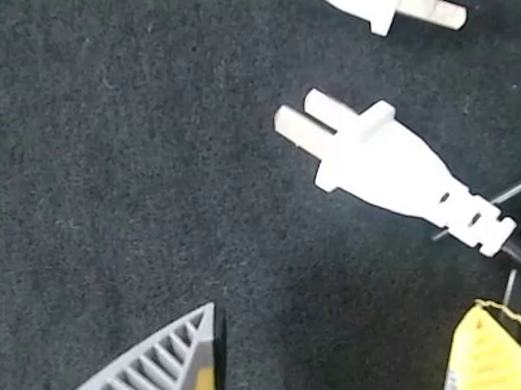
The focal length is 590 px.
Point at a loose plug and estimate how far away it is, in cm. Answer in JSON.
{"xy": [387, 167], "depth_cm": 12.1}
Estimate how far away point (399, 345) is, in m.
0.133
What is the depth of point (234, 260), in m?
0.149
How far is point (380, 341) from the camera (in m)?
0.135
